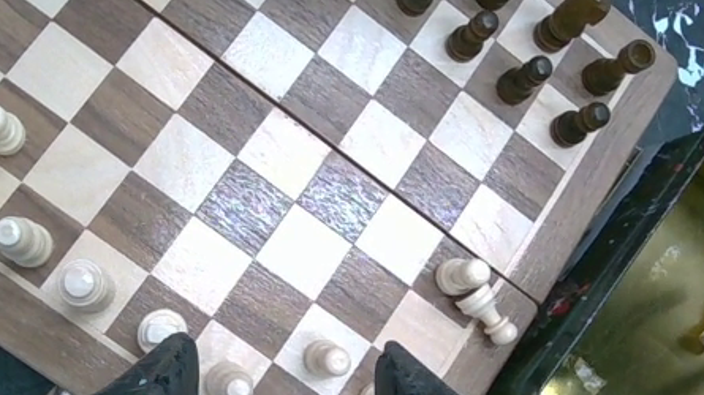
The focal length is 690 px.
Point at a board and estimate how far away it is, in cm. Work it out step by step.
Pixel: (182, 187)
Edge pixels: (52, 379), (253, 88)
Span in pixels = sqrt((253 - 52)**2 + (379 - 88)**2) = 354 px
Real span ~ 14.3 cm
Distance from the camera = focal length * real span / span in pixels = 690 * 14.3 / 354 = 27.9 cm
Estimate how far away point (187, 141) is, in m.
0.28
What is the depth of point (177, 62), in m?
0.28
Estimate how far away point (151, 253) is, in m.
0.27
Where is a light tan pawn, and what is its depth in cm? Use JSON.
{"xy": [24, 245], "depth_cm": 24.6}
